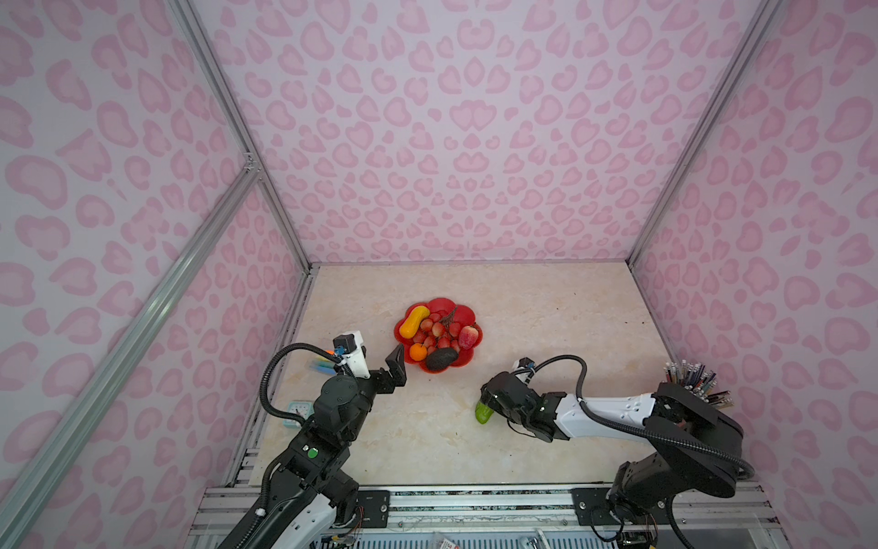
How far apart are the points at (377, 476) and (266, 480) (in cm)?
34.7
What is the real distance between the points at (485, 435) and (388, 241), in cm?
70.7
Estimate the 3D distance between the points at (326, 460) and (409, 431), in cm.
35.2
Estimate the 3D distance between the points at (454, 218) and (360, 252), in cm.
36.7
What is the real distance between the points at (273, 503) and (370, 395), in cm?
21.2
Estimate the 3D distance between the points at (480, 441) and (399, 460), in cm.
20.0
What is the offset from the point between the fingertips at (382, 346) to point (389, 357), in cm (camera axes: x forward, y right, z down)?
-8.6, 3.0, 0.9
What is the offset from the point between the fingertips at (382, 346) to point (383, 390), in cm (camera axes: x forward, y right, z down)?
-7.7, 1.6, 7.3
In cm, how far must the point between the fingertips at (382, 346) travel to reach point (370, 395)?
13.2
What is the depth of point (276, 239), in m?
1.099
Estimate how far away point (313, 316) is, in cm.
109.7
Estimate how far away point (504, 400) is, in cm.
69.0
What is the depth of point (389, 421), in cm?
87.7
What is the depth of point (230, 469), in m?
0.851
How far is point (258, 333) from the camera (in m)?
0.996
